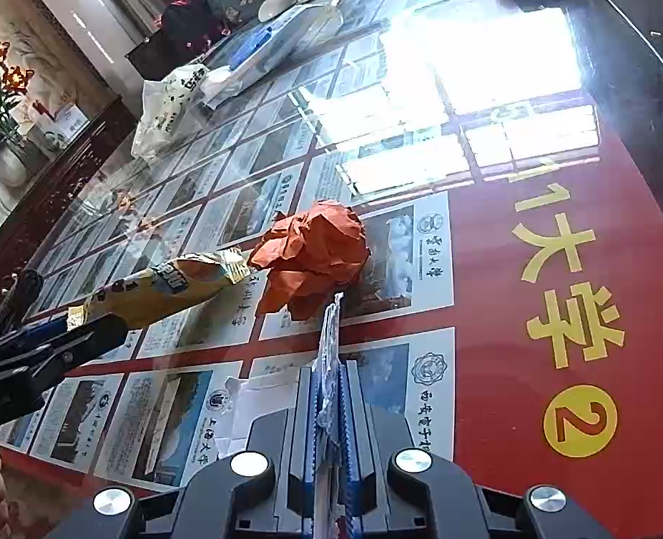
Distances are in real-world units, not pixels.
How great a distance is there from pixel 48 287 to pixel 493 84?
0.540 metres

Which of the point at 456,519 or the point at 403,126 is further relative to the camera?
the point at 403,126

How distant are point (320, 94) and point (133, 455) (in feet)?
1.131

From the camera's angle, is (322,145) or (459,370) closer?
(459,370)

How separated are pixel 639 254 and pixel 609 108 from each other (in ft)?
0.340

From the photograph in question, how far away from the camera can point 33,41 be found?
6.438 ft

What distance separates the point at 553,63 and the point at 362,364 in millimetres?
233

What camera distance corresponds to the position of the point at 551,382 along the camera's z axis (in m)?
0.128

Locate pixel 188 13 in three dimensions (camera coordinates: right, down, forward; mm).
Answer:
(-686, -1242, 1790)

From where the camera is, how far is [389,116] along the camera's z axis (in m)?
0.299

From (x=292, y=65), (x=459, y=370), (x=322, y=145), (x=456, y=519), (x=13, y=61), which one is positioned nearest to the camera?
(x=456, y=519)

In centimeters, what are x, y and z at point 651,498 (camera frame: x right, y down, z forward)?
(9.0, 6.4, 8.6)

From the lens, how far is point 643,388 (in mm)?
108

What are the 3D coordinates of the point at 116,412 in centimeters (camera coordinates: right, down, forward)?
(-13.1, 8.8, 23.6)

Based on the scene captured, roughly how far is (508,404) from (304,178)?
213 mm

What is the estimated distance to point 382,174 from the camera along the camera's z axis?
25.5 centimetres

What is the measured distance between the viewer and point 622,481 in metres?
0.095

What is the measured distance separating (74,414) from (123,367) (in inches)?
2.24

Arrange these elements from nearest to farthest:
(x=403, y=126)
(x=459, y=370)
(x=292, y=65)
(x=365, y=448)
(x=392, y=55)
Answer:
(x=365, y=448) → (x=459, y=370) → (x=403, y=126) → (x=392, y=55) → (x=292, y=65)

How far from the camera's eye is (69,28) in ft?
6.519

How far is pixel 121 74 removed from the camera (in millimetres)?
2167

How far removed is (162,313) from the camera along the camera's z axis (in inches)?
9.47
